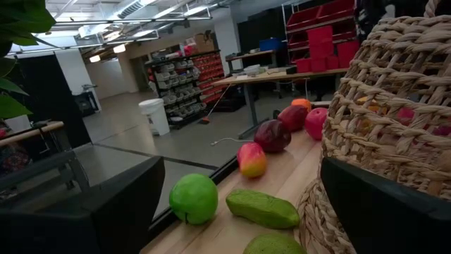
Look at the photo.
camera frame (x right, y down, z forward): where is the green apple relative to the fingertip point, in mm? (-64, 87, 251)
